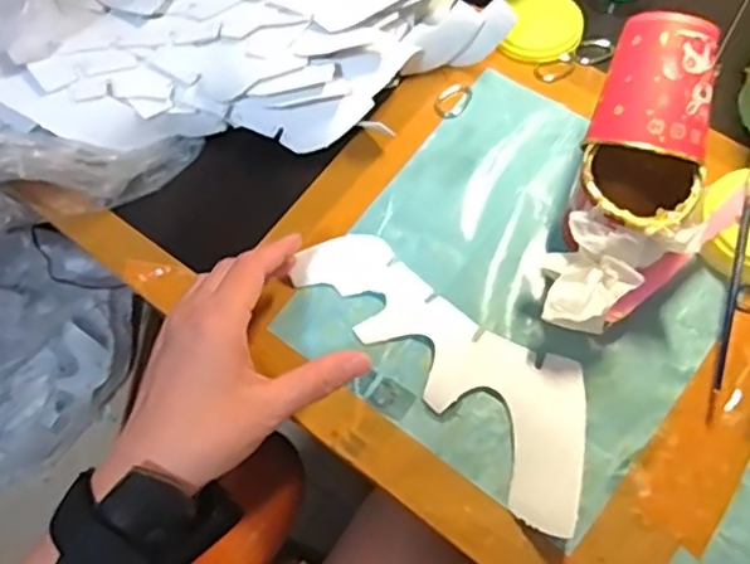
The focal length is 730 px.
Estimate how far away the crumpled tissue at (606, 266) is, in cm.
42.1
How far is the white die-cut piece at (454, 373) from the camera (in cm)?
43.4
